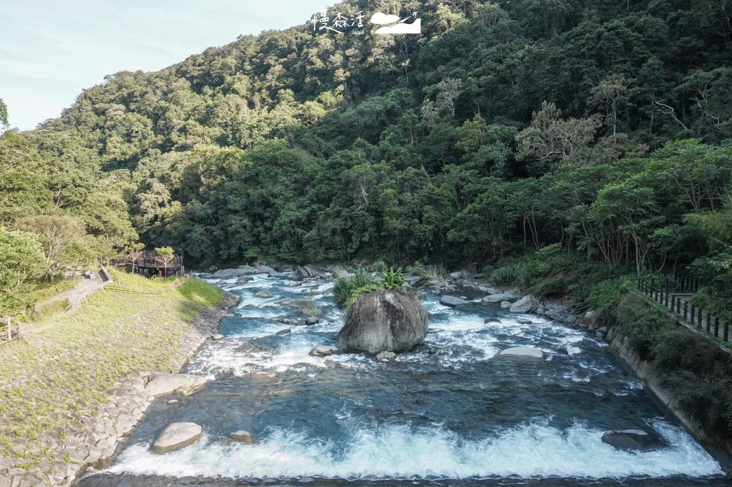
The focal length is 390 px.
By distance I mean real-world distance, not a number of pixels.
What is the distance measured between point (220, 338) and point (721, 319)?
21670 mm

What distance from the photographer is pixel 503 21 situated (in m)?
60.2

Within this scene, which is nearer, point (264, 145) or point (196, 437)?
point (196, 437)

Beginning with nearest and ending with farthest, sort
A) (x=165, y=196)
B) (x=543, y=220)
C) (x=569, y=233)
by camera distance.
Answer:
1. (x=569, y=233)
2. (x=543, y=220)
3. (x=165, y=196)

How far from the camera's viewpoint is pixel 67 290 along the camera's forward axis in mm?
22719

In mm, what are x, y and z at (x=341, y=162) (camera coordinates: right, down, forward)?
(-3159, -10451, 50406)

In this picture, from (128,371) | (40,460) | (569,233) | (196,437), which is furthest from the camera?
(569,233)

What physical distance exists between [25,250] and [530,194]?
102 feet

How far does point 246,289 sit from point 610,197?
96.9 feet

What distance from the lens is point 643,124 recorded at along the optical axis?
3288cm

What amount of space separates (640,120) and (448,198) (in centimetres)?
1740

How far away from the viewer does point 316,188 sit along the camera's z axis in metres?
50.3

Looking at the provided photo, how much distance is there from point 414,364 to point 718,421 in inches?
394

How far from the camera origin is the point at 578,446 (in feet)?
36.8

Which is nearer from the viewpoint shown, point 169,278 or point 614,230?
point 614,230

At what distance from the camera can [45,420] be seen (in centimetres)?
1113

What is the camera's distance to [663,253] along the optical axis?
20047mm

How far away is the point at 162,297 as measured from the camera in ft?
81.3

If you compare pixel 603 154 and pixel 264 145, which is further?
pixel 264 145

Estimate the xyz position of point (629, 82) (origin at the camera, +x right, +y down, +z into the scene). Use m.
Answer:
(22.03, -13.49, 32.62)

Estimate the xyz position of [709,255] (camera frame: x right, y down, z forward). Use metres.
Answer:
(13.92, 0.48, 15.84)

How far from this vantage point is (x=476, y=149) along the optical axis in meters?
42.5

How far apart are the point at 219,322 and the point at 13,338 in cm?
1073
